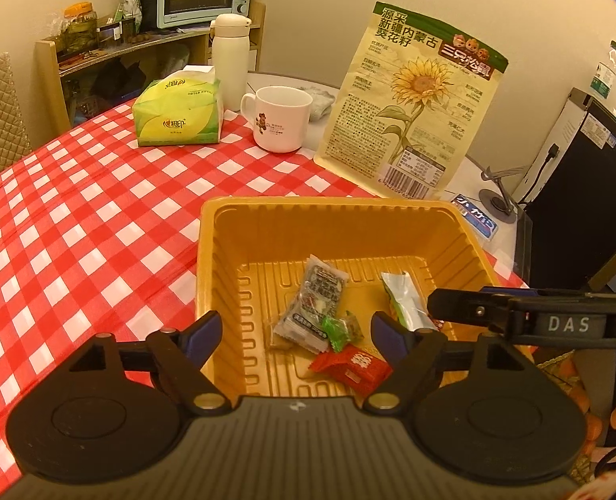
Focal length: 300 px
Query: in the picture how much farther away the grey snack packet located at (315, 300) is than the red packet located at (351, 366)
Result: 4 centimeters
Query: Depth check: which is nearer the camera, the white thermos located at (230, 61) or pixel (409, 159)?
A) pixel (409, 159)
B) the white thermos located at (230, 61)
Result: A
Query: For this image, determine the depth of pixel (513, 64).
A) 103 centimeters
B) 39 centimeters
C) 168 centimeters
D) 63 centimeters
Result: D
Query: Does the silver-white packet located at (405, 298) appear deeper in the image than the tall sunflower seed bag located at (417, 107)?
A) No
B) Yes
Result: A
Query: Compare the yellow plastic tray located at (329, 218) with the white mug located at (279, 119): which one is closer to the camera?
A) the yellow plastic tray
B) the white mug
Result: A
